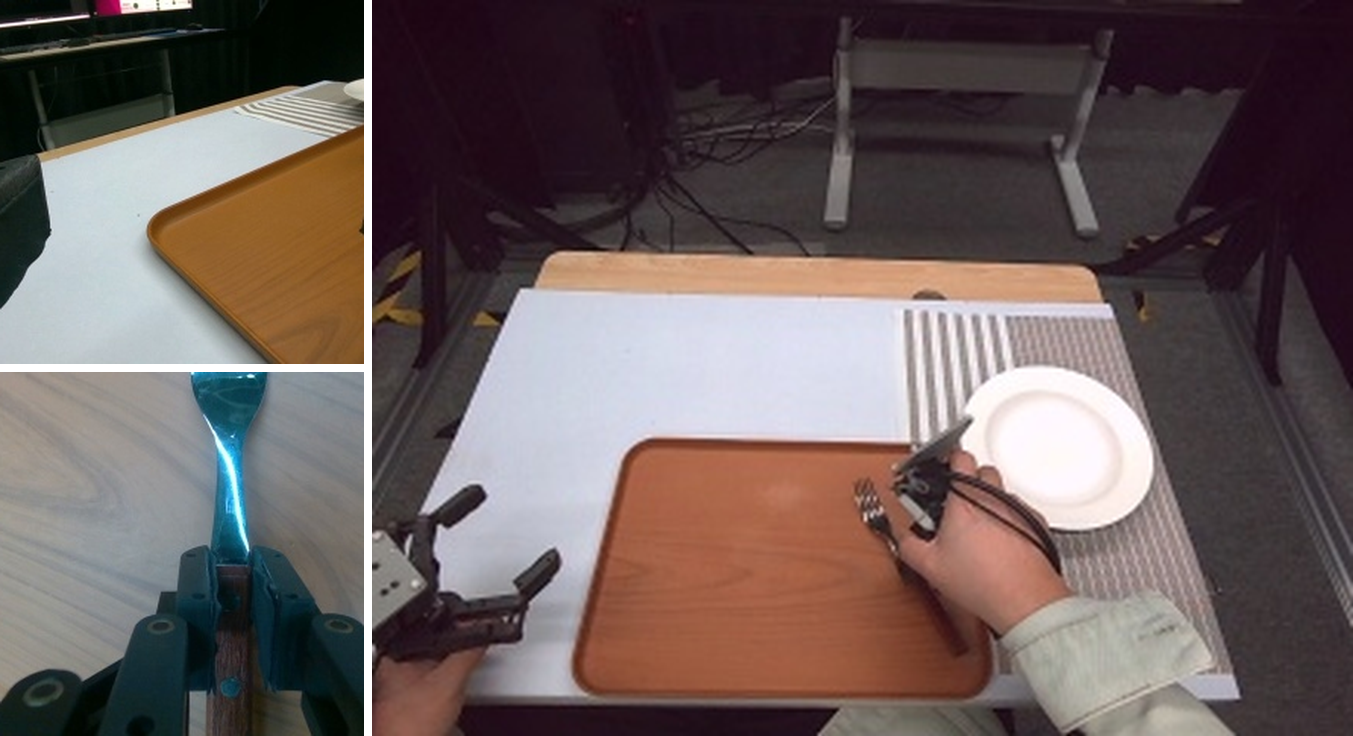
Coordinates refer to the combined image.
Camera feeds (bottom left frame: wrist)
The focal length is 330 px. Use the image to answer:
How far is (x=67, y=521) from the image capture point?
0.134 metres

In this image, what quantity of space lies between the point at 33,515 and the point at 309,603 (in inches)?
4.49

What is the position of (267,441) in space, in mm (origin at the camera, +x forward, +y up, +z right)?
(108, 38, 29)

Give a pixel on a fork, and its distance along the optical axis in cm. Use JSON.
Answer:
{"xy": [231, 470], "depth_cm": 9.6}

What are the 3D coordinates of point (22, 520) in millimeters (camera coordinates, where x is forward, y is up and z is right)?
(140, 14, -66)

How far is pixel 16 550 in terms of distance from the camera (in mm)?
143

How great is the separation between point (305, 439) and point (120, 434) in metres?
0.065

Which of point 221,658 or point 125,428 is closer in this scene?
point 221,658

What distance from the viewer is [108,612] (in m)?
0.136

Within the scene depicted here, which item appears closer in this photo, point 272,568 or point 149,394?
point 272,568

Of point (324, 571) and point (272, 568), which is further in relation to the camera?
point (324, 571)

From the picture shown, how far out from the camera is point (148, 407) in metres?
0.118

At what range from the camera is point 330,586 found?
10.9 cm

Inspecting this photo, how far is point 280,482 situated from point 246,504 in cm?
1.5

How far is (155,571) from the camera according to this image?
5.01 inches

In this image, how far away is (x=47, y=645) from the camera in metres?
0.147

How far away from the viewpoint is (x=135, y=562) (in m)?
0.129
